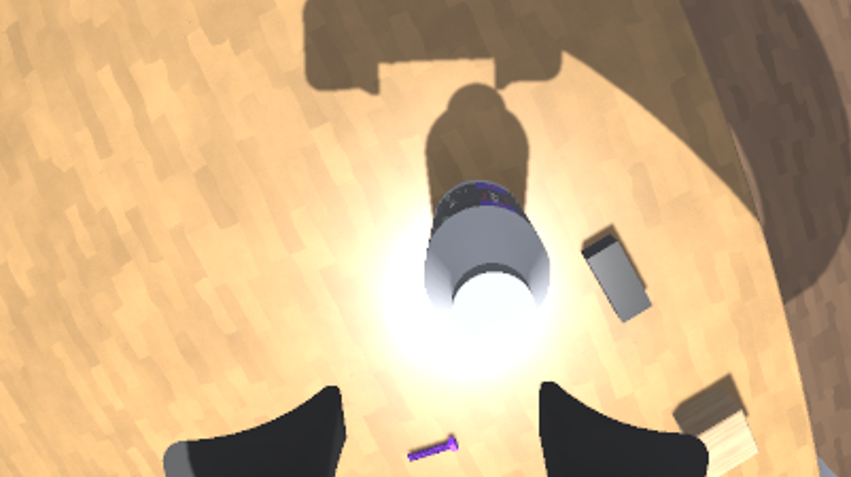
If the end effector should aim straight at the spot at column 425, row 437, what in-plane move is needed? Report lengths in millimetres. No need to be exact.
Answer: left: 23 mm, then down: 154 mm
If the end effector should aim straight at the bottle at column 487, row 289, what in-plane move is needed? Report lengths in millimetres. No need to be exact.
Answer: right: 14 mm, then up: 11 mm
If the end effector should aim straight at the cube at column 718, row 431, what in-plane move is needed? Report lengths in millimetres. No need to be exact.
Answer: right: 168 mm, then down: 133 mm
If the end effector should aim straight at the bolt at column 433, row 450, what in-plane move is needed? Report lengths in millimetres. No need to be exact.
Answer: left: 17 mm, then down: 160 mm
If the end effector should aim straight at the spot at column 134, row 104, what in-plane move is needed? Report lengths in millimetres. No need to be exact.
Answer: left: 206 mm, then up: 75 mm
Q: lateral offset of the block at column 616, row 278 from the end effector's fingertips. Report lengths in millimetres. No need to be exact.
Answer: right: 96 mm
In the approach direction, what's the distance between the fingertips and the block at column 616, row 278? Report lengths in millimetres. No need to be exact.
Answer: 206 mm
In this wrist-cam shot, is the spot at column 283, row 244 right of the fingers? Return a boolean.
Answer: false
